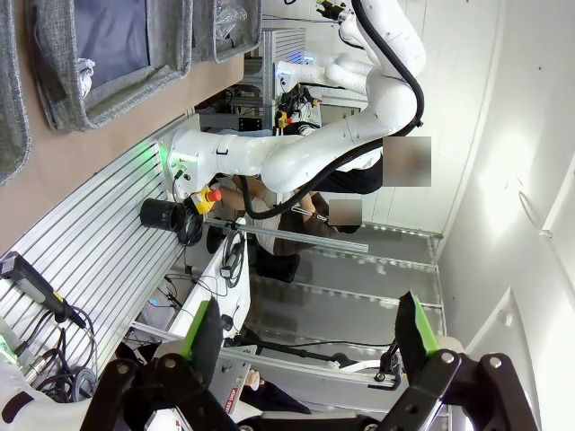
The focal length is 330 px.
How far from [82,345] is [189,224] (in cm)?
55.1

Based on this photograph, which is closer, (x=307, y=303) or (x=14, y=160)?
(x=14, y=160)

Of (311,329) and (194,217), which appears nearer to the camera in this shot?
(194,217)

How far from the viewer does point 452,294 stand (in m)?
3.187

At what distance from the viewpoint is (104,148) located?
0.450m

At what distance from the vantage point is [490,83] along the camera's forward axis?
9.110 ft

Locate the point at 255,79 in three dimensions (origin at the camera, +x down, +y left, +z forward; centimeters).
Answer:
(-86.9, 21.6, 187.4)

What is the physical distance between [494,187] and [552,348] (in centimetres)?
171.9

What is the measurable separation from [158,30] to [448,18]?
3.251 m

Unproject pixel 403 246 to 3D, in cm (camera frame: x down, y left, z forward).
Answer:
(32.5, -140.2, 386.3)

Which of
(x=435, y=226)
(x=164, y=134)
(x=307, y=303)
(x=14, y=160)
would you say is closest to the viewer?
(x=14, y=160)

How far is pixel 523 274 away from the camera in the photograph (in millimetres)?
1892

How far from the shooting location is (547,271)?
5.249 ft

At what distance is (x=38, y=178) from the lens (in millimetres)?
328

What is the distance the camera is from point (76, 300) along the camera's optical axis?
1.944 feet

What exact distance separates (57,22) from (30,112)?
0.399ft

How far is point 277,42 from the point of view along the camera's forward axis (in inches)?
71.34

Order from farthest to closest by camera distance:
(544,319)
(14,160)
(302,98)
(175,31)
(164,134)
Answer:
(302,98), (544,319), (164,134), (175,31), (14,160)

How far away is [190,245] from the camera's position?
1.115 metres

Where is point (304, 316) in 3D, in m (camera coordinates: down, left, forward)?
(0.937, -0.131, 3.074)

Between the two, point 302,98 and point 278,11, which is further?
point 278,11

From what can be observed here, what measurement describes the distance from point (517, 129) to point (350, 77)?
1672mm

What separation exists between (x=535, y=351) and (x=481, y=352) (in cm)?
82.1
